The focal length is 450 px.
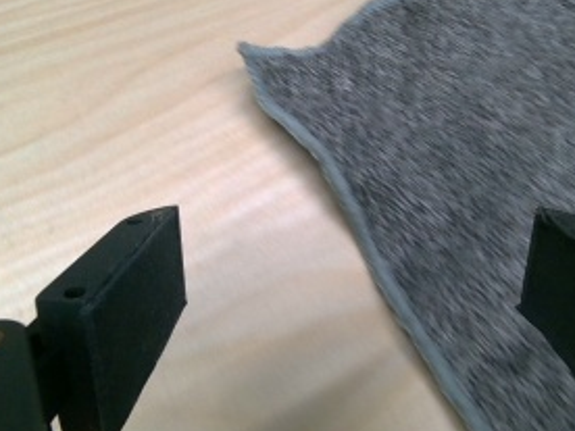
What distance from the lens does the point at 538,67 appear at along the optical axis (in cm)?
19.1

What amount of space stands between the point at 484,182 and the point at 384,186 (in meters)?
0.038

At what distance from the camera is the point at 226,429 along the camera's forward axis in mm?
124

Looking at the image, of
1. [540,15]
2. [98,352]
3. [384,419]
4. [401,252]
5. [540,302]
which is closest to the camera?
[98,352]

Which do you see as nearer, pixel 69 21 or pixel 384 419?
pixel 384 419

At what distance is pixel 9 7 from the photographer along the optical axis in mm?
199

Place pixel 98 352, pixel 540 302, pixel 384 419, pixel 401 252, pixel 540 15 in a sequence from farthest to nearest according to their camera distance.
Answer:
1. pixel 540 15
2. pixel 401 252
3. pixel 384 419
4. pixel 540 302
5. pixel 98 352

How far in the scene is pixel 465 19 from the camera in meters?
0.204

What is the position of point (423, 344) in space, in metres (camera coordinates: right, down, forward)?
(0.042, 0.039, 0.135)

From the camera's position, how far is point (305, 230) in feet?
0.500

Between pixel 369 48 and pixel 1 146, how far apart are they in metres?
0.147

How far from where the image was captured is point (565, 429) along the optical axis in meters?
0.124

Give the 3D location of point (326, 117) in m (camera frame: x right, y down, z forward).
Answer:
(0.015, -0.038, 0.175)

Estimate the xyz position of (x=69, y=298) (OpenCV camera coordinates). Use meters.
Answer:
(-0.032, 0.012, 0.069)

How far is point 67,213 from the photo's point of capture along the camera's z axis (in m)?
0.154

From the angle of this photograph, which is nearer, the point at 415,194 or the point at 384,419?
the point at 384,419

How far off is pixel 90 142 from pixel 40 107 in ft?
0.087

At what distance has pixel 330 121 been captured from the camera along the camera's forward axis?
0.569ft

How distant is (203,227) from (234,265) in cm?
1.7

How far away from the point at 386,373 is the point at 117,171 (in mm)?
112

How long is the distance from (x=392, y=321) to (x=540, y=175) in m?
0.083

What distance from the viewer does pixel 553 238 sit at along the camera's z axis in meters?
0.086

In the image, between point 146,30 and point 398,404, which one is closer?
point 398,404
